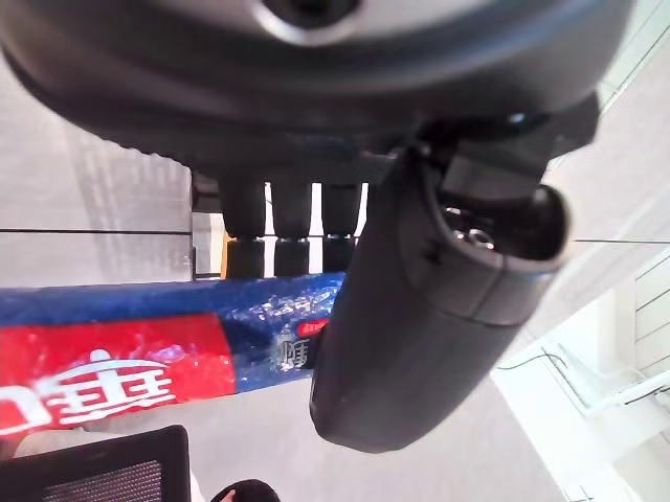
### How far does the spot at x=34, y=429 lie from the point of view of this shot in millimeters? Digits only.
71

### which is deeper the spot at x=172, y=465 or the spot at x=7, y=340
spot at x=172, y=465

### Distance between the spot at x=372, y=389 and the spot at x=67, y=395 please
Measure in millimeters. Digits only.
71

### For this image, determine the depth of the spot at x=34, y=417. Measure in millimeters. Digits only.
70

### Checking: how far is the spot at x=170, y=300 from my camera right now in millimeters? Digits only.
88

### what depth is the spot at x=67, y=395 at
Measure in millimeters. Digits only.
72

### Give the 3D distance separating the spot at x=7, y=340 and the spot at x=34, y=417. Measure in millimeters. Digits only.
18

